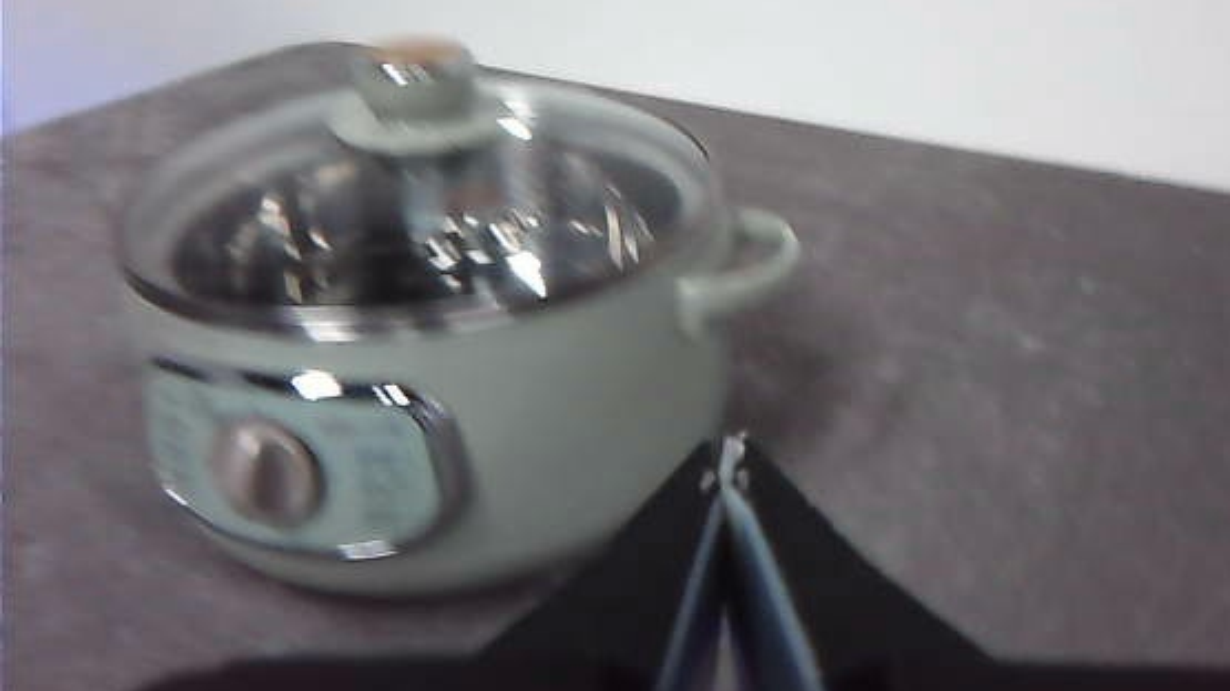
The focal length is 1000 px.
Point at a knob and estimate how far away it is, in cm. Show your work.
Pixel: (262, 466)
Endpoints: (222, 430), (308, 516)
Apparent span = √((308 - 222)² + (516 - 430)²) = 122 px
Real span ≈ 4.0 cm
Depth = focal length · real span / apparent span = 1000 · 4.0 / 122 = 32.8 cm
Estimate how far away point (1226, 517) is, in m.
0.444
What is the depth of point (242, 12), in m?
1.099
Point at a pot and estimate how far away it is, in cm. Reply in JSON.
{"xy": [402, 393], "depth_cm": 32.9}
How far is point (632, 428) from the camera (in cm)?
38.3
